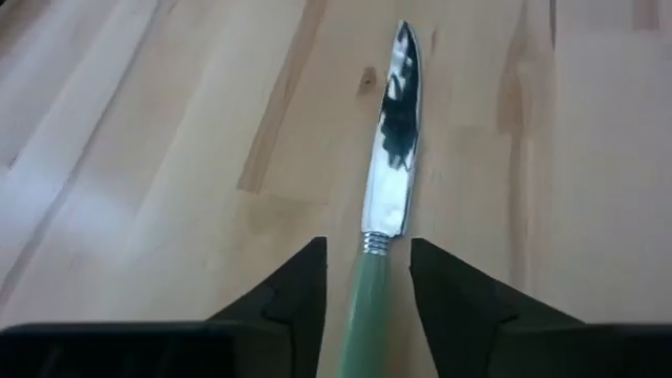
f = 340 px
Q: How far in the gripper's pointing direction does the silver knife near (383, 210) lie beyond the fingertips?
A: About 3.0cm.
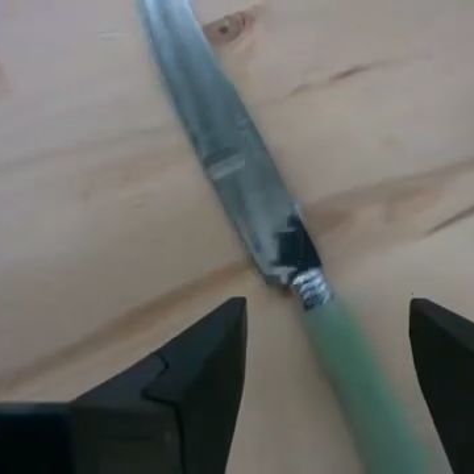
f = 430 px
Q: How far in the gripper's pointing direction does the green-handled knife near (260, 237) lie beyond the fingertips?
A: About 2.3cm.
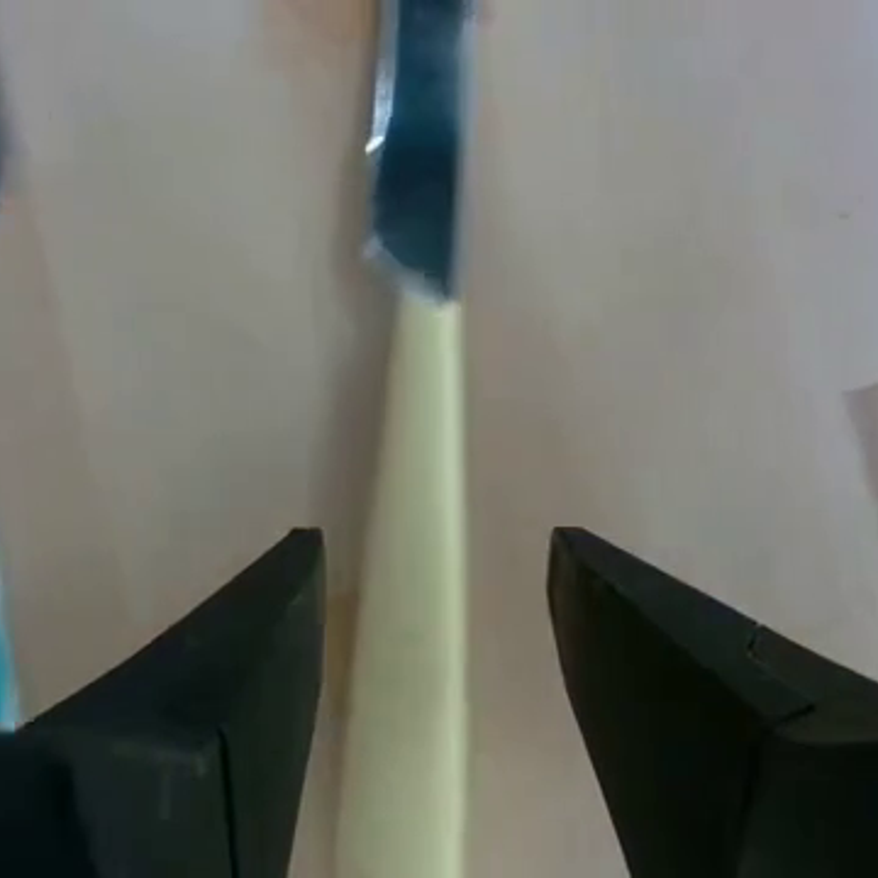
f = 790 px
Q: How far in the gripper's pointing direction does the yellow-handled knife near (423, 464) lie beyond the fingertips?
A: About 2.5cm.
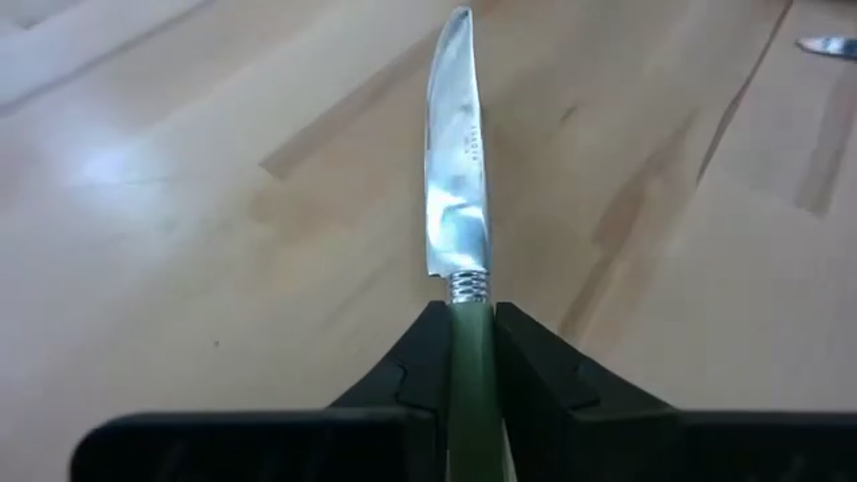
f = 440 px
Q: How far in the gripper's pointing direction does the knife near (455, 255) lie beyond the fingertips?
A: About 1.1cm.
